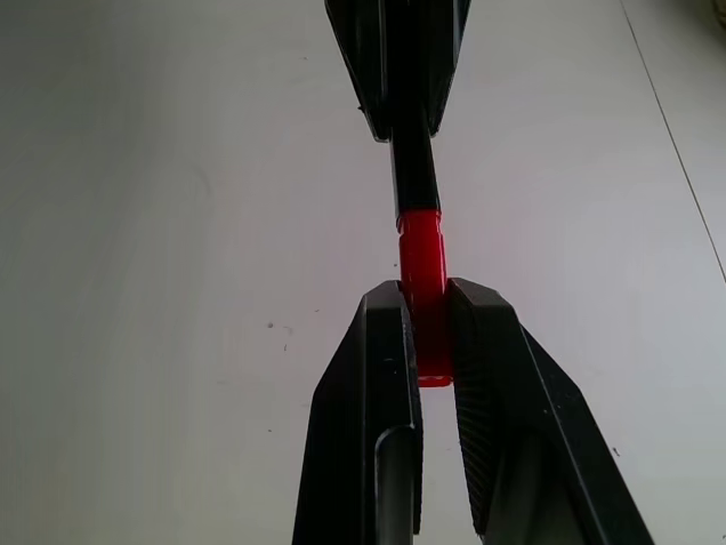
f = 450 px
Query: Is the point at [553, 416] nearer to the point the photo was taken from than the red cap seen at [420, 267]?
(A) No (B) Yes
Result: B
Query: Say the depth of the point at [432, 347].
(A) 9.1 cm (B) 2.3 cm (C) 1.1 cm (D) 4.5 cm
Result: A
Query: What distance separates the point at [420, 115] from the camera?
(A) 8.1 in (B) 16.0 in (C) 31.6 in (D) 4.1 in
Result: D
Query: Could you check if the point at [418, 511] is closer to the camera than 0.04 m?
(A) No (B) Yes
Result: A
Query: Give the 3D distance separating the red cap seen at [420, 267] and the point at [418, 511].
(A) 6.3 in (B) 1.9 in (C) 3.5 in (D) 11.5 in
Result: B
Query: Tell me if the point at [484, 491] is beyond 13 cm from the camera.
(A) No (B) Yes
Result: A
